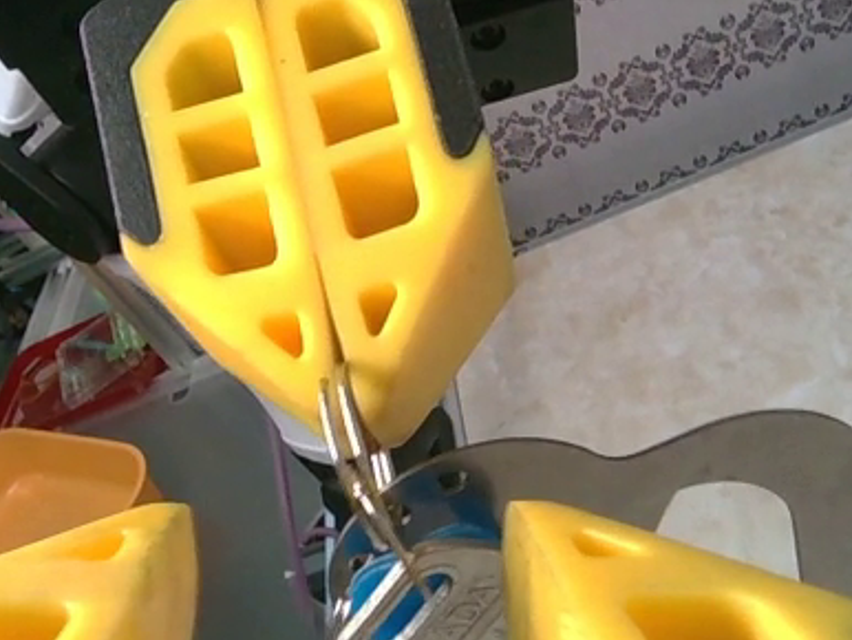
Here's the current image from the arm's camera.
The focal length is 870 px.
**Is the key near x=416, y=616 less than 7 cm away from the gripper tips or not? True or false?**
True.

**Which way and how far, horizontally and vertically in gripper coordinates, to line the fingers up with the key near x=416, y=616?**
Right 0.9 cm / down 2.7 cm.

